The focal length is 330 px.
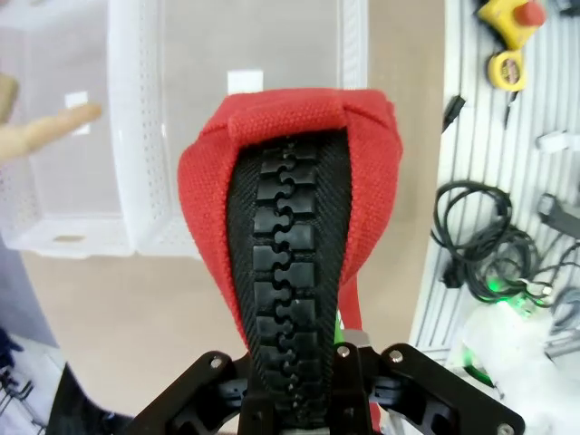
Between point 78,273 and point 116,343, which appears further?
point 116,343

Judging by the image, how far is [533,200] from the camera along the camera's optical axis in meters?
0.476

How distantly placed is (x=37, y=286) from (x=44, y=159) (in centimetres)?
22.7

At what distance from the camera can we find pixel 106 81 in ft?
0.998

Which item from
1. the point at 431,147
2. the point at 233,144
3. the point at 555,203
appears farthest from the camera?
the point at 555,203

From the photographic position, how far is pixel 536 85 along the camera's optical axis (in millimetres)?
400

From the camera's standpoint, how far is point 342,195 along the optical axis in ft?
0.239

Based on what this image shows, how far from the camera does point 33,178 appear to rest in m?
0.344

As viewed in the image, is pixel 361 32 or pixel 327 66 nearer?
pixel 361 32

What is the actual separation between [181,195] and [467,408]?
3.92 inches

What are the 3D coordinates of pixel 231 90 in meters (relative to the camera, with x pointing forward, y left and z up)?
(0.309, 0.060, 0.133)

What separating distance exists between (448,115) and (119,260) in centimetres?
49.7

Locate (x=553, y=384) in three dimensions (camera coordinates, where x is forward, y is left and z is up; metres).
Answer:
(0.328, -0.388, -0.239)

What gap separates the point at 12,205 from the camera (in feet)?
1.018

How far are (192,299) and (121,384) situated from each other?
11.01 inches

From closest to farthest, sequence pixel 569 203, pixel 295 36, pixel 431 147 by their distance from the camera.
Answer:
pixel 295 36, pixel 431 147, pixel 569 203

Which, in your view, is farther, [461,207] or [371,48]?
[461,207]

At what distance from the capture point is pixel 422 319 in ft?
1.884

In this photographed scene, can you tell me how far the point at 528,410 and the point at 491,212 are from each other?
0.335 m

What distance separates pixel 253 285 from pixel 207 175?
0.030 metres

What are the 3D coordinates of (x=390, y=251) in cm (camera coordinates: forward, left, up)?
(37.2, -11.6, -3.3)

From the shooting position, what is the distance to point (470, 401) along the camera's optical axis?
74 mm

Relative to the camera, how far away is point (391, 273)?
38.4 cm
